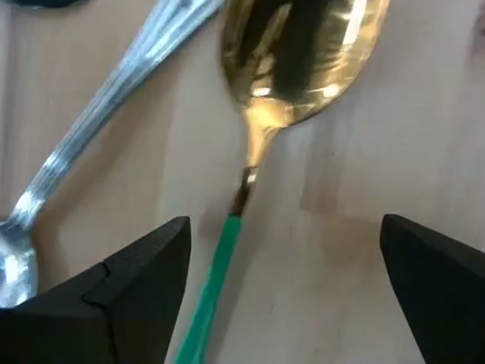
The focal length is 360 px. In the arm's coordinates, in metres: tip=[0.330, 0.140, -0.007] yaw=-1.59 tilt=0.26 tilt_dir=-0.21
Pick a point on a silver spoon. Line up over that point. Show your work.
Silver spoon: at (40, 202)
Going straight down, the gripper lands at: (283, 223)
Gap right in the image: about -0.075 m
Gap up in the image: about 0.009 m
Image right, in the arm's axes = (cos(yaw), sin(yaw)) = (cos(-1.59), sin(-1.59)) = (-0.019, -1.000)
Image up, in the arm's axes = (-sin(yaw), cos(yaw)) = (1.000, -0.019)
Move = gap right * image right + gap up * image up = -0.075 * (-0.019, -1.000) + 0.009 * (1.000, -0.019) = (0.010, 0.075) m
New position = tip + move = (0.330, 0.140) + (0.010, 0.075) = (0.340, 0.215) m
Distance to move = sqrt(0.010^2 + 0.075^2) = 0.076 m
Already lined up (within 0.02 m)? 0.076 >= 0.02, so no
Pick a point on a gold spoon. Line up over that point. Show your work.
Gold spoon: at (300, 46)
Going straight down, the gripper lands at: (283, 223)
Gap right in the image: about 0.003 m
Gap up in the image: about 0.054 m
Image right, in the arm's axes = (cos(yaw), sin(yaw)) = (cos(-1.59), sin(-1.59)) = (-0.019, -1.000)
Image up, in the arm's axes = (-sin(yaw), cos(yaw)) = (1.000, -0.019)
Move = gap right * image right + gap up * image up = 0.003 * (-0.019, -1.000) + 0.054 * (1.000, -0.019) = (0.054, -0.004) m
New position = tip + move = (0.330, 0.140) + (0.054, -0.004) = (0.384, 0.136) m
Distance to move = sqrt(0.054^2 + (-0.004)^2) = 0.054 m
Already lined up (within 0.02 m)? 0.054 >= 0.02, so no
